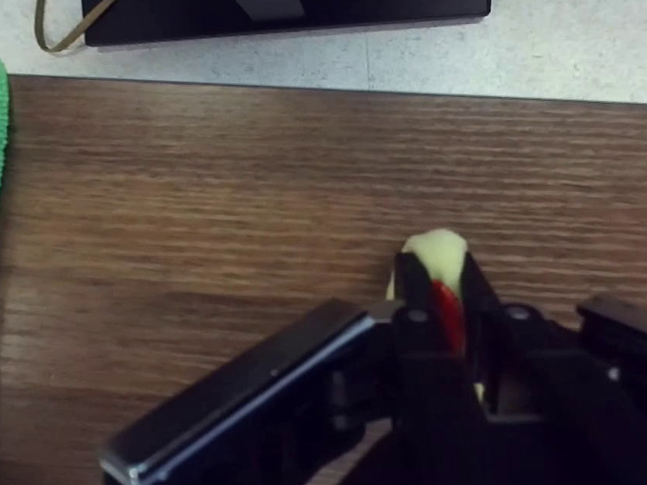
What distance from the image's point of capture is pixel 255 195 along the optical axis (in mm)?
197

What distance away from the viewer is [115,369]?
209mm

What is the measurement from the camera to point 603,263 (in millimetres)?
186

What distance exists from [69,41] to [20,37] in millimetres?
105

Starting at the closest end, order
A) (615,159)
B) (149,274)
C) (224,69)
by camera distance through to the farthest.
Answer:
(615,159) < (149,274) < (224,69)

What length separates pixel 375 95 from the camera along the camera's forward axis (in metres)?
0.189

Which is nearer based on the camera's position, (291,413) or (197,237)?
(291,413)

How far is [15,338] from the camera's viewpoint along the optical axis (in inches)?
8.37

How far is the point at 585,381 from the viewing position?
93 mm

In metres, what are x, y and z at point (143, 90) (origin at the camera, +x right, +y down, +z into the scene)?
(-0.062, -0.053, 0.197)

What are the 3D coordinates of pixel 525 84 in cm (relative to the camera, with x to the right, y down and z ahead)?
(29.6, -23.3, 81.2)

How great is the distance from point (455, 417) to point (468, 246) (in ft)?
0.370

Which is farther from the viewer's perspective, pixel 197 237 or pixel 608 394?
pixel 197 237

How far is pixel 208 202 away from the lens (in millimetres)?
199

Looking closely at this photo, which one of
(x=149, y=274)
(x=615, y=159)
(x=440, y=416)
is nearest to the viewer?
(x=440, y=416)

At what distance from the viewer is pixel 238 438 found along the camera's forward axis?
9.4 cm

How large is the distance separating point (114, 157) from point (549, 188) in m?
0.150

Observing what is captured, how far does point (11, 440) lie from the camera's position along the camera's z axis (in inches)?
8.54

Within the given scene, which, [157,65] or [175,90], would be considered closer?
[175,90]

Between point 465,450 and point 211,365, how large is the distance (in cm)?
14.1

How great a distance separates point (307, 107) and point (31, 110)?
0.097m

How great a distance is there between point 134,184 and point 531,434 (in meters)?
0.158

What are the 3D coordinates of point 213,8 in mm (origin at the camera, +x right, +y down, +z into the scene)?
(-166, -355, 856)
